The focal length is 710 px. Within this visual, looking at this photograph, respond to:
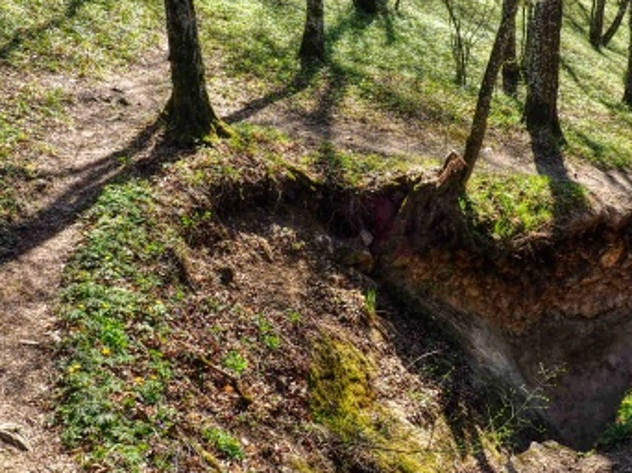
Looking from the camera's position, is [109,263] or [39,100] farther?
[39,100]

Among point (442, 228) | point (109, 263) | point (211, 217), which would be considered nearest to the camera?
point (109, 263)

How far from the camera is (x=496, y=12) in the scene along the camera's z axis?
24725 millimetres

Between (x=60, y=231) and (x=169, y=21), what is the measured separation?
376cm

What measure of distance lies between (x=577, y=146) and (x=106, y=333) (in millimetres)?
11508

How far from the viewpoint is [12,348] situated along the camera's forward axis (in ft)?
24.3

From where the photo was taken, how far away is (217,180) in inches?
427

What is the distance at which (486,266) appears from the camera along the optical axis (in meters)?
12.9

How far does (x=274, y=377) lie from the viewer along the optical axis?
9100 mm

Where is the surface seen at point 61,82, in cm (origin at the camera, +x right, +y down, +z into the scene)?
(-461, -284, 1299)

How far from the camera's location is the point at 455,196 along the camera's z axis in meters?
12.6

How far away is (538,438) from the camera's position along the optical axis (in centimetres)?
1196

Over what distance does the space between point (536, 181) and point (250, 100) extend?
5.92 metres

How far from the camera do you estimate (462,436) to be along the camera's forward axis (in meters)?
11.0

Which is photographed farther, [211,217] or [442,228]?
[442,228]

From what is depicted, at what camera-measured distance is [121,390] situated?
725cm

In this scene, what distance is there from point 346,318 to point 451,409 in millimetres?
2230

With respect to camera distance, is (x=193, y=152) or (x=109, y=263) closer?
(x=109, y=263)

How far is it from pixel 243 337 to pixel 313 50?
32.2 ft

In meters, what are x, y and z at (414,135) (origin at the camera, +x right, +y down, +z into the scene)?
(2.06, -2.10, 14.40)

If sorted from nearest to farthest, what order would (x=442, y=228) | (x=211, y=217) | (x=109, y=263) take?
(x=109, y=263)
(x=211, y=217)
(x=442, y=228)

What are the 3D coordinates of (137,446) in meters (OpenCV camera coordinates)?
(-1.62, 1.90, 6.73)

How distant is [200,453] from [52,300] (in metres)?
2.49
